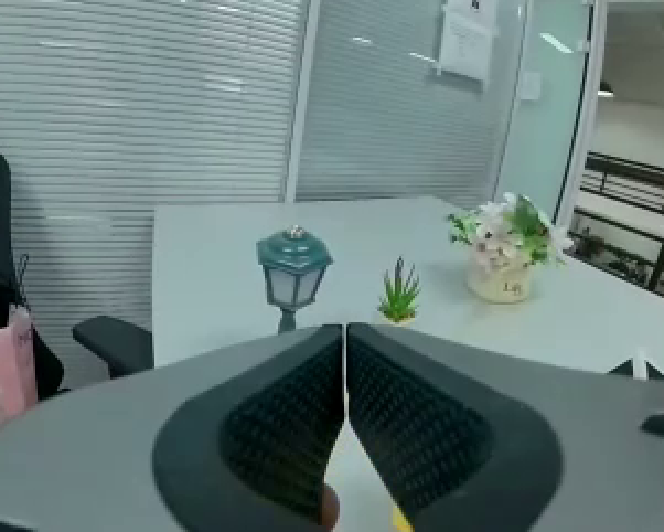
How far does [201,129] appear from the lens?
0.788m

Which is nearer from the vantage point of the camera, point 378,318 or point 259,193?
point 378,318

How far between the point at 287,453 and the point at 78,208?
925 millimetres

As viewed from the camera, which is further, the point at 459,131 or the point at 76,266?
the point at 459,131

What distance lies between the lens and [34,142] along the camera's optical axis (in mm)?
608

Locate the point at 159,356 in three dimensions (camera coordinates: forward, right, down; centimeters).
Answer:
(40.0, -20.9, 11.9)

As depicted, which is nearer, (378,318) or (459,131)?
(378,318)

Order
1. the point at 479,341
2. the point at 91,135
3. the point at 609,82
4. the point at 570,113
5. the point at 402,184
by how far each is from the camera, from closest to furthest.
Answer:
the point at 479,341
the point at 91,135
the point at 402,184
the point at 570,113
the point at 609,82

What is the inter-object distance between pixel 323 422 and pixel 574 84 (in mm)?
2523

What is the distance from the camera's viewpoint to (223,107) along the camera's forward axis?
0.785 metres

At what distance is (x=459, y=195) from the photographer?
1.406m

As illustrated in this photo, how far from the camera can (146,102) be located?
2.271 ft

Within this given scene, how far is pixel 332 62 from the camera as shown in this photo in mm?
860

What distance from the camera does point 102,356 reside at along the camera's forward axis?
0.509 meters

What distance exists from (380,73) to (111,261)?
0.995 metres

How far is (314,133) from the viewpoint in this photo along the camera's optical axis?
945mm

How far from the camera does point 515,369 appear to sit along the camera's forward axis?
72 millimetres

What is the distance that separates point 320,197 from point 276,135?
0.850ft

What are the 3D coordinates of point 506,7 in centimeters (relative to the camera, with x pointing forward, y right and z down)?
(105.6, 78.5, -108.5)

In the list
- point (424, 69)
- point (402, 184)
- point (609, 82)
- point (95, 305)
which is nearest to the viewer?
point (95, 305)

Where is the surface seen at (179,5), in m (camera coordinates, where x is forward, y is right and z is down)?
(0.604, -0.387, -0.607)

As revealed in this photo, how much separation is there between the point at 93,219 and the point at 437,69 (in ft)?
4.000

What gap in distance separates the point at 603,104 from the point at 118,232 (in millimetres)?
5140
